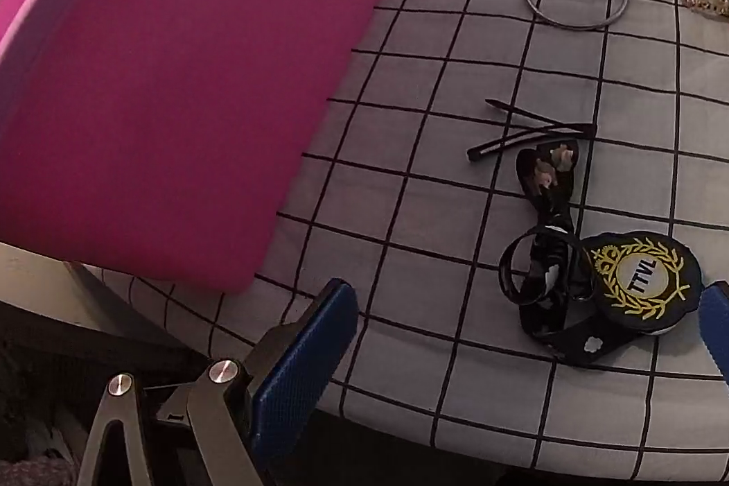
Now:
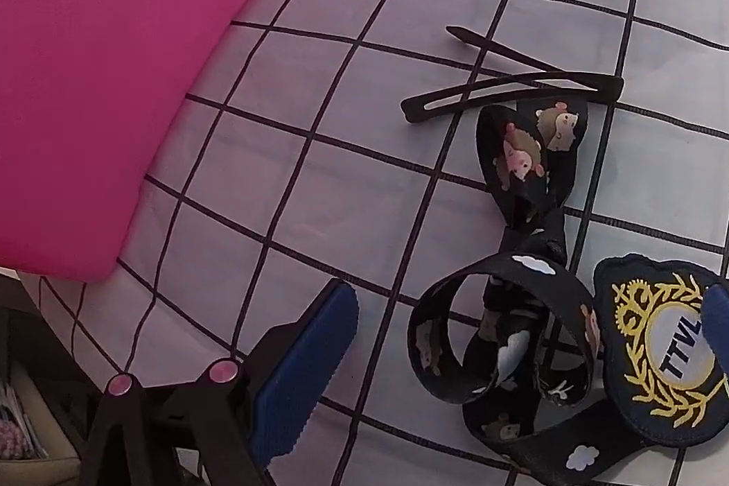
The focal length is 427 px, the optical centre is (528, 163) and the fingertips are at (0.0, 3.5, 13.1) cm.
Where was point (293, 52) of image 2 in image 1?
[380, 120]
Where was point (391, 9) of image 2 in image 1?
[445, 88]
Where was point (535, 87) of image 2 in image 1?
[545, 134]
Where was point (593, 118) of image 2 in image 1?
[582, 149]
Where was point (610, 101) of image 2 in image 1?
[591, 137]
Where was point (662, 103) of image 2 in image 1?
[624, 135]
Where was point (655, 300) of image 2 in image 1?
[622, 254]
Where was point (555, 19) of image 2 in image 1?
[553, 87]
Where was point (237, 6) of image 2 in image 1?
[329, 87]
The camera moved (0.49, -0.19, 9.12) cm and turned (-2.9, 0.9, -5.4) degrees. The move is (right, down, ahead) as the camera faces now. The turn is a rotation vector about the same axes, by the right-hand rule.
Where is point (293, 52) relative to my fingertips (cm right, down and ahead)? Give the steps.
In image 1: (380, 120)
Lens distortion: too large to triangulate
Estimated depth ≈ 14.4 cm
Right of the camera ≈ -9.2 cm
Down from the camera ≈ -4.3 cm
Offset = (right, down, depth) − fingertips = (-9.2, -4.3, 14.4) − (0.0, 3.5, 13.1) = (-9.2, -7.8, 1.3) cm
Would closing now pinch that exact spot? no
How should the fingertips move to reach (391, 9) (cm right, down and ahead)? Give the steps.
In image 1: (445, 88)
Lens distortion: too large to triangulate
Estimated depth ≈ 15.1 cm
Right of the camera ≈ -5.3 cm
Down from the camera ≈ -6.0 cm
Offset = (right, down, depth) − fingertips = (-5.3, -6.0, 15.1) − (0.0, 3.5, 13.1) = (-5.3, -9.5, 2.0) cm
Would closing now pinch that exact spot? no
